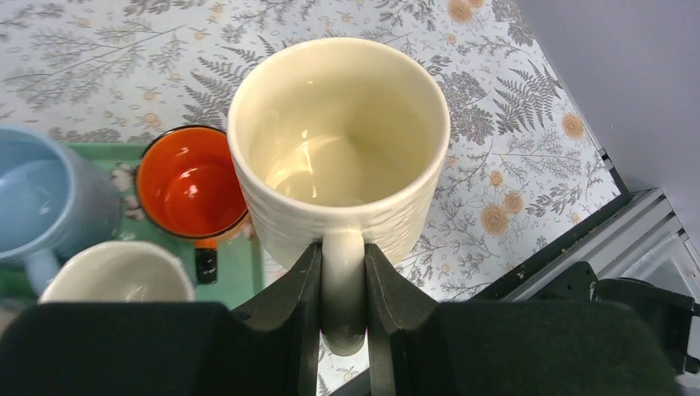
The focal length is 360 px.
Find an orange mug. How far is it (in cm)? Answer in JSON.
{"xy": [188, 189], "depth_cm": 33.9}
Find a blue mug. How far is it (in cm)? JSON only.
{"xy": [81, 214], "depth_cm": 25.2}
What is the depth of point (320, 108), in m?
0.185
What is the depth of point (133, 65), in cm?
35.7
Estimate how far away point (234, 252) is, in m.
0.344
